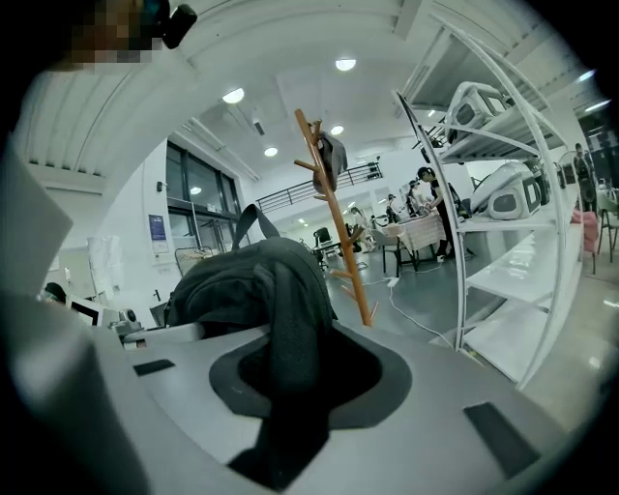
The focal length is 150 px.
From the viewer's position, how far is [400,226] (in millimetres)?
1898

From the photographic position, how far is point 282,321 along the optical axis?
0.085 meters

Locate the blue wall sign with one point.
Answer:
(159, 234)

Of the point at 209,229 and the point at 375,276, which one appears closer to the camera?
the point at 375,276

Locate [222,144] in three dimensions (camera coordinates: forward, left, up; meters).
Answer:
(3.570, 2.784, 3.204)

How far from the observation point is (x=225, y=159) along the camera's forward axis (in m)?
4.241

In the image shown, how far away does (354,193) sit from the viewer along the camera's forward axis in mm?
5992

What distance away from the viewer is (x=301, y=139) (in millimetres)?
4922

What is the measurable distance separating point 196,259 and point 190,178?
2.407m

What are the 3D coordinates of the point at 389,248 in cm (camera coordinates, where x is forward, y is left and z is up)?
(220.5, -124.8, -2.9)

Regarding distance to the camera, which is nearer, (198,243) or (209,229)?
(198,243)

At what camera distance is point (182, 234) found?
2.717 m

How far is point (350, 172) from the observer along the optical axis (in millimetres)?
6039

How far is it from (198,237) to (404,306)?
4184 mm

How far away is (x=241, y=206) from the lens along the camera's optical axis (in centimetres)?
521.0

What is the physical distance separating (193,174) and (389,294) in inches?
213.60

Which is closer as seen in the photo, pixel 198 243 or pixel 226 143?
pixel 198 243

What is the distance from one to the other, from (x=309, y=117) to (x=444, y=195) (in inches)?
211.76
